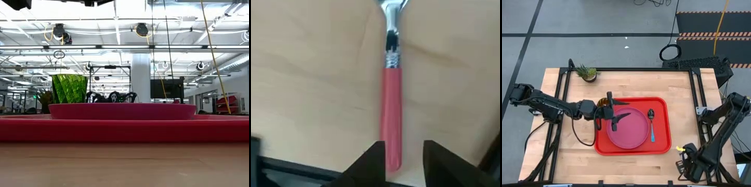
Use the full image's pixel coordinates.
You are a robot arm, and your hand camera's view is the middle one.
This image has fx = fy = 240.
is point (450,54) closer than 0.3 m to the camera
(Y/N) Y.
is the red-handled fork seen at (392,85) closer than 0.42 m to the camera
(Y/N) Y.
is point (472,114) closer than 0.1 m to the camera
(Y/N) N.
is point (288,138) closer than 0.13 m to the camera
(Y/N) N.
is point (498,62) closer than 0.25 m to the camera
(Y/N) Y.
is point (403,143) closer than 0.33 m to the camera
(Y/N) Y.
